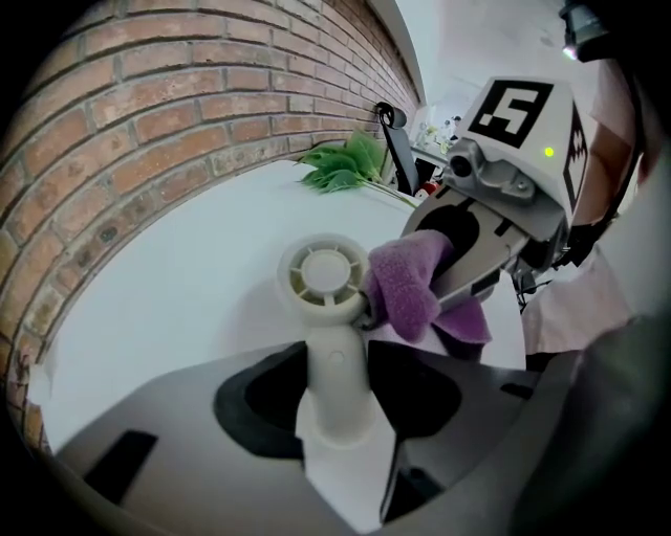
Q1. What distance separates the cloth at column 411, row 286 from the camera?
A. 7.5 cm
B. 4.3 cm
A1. A

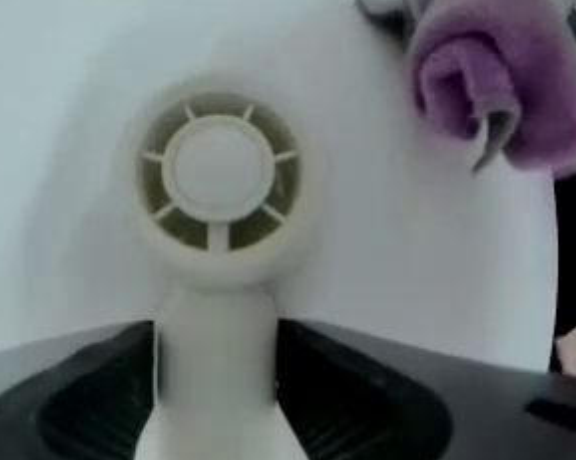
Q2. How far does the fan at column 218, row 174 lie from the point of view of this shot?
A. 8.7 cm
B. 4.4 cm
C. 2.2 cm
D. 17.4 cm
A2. A

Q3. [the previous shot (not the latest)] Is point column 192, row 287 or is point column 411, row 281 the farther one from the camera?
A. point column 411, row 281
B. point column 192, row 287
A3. B

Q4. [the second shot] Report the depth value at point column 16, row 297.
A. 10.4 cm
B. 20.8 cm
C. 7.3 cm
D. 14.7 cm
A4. A

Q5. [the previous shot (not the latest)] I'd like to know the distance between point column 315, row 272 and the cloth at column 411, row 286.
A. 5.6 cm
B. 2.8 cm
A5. A

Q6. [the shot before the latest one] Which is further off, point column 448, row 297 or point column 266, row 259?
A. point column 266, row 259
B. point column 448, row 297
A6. A

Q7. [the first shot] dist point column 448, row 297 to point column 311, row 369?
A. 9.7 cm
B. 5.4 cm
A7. A

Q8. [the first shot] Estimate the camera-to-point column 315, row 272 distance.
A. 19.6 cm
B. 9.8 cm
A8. B

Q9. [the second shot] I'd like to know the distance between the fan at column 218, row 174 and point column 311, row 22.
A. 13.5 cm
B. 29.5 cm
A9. A

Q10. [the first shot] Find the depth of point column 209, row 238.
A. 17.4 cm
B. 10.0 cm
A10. A

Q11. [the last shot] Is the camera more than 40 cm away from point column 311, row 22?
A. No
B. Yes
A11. A

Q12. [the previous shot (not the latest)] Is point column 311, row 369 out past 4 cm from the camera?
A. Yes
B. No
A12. A

